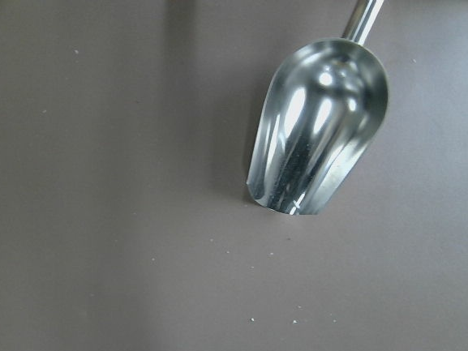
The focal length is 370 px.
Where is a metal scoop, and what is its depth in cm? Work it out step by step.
Position in the image: (324, 111)
Opposite edges: (294, 214), (350, 17)
Size in the image = √((350 − 294)² + (214 − 17)²) = 205 px
True size ≈ 16.3 cm
Distance from the camera = focal length × true size ÷ size in the image = 370 × 16.3 ÷ 205 = 29.4 cm
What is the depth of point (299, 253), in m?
0.34
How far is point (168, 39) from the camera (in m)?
0.32
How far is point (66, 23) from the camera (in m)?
0.32
